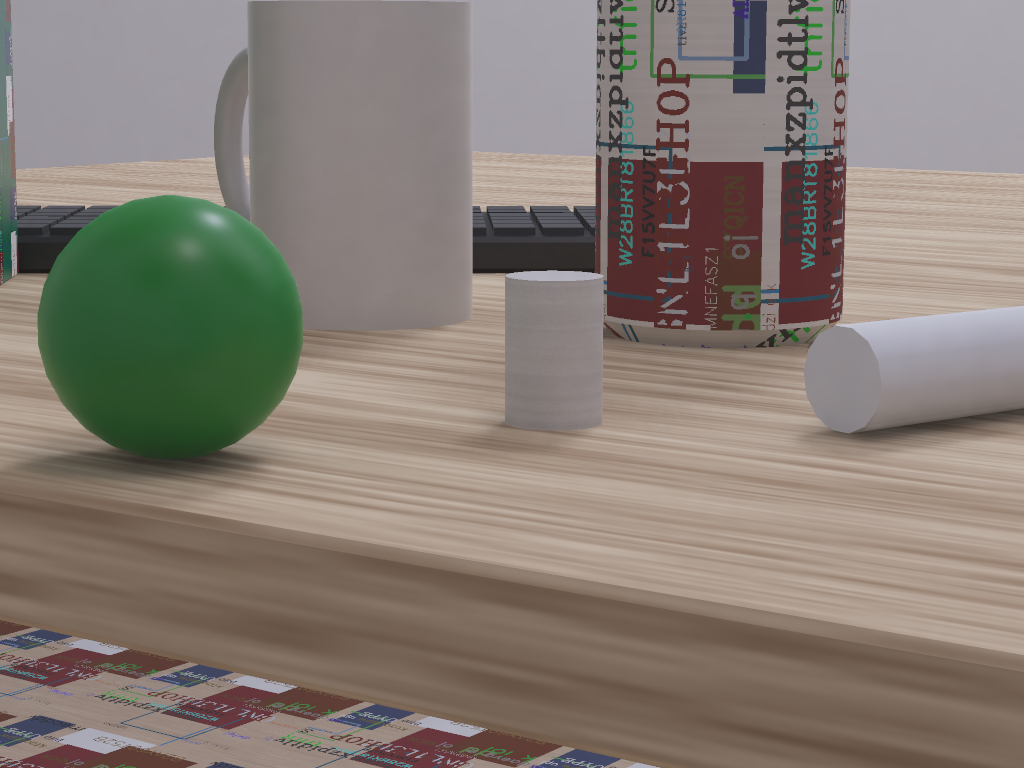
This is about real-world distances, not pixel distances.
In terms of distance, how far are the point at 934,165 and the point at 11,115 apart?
2955mm

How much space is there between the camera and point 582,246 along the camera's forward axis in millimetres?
870

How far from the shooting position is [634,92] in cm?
66.0

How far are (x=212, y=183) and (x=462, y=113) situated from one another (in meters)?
0.69

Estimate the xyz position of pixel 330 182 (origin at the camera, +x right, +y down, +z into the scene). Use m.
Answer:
(-0.056, -0.062, 0.696)

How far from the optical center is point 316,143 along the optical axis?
2.281 ft

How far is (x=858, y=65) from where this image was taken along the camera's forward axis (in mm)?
3666

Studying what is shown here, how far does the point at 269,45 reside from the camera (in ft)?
2.30

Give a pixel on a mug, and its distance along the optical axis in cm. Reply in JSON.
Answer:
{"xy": [357, 155], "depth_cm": 69.4}

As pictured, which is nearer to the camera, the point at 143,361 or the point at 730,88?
the point at 143,361

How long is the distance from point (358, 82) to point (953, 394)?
0.24 meters

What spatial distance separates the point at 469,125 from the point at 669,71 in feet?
0.30

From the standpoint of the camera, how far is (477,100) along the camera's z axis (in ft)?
12.61

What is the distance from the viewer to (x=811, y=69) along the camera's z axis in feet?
2.15

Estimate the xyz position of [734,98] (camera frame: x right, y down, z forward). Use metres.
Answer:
(0.064, -0.082, 0.649)

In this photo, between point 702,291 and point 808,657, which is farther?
point 702,291

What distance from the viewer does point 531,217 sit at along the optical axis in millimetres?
962

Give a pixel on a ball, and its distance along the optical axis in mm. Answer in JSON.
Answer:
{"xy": [170, 327], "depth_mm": 460}

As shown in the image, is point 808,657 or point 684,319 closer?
point 808,657
